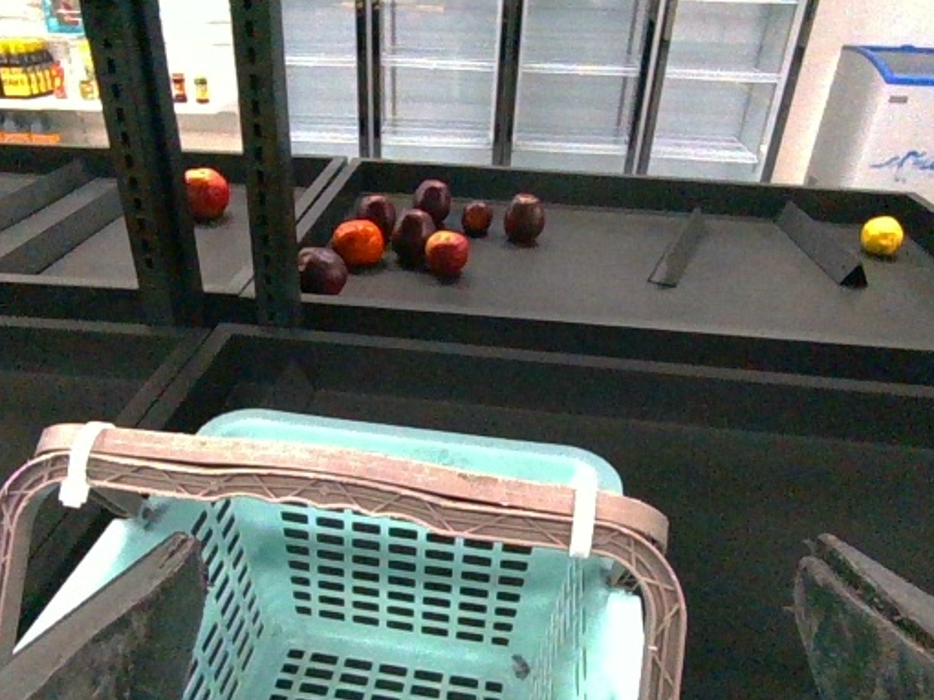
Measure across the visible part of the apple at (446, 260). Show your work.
Real size ≈ 7.6 cm
Endpoints: (446, 231), (446, 277)
Size in pixels = 277 - 231 = 46 px
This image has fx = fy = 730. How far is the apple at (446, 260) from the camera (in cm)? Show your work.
Distance = focal length · real size / size in pixels = 730 · 7.6 / 46 = 120.6 cm
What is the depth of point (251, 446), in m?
0.29
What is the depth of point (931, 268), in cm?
131.7
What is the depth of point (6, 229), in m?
1.41
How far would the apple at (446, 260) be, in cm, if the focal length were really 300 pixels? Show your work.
Distance = focal length · real size / size in pixels = 300 · 7.6 / 46 = 49.6 cm
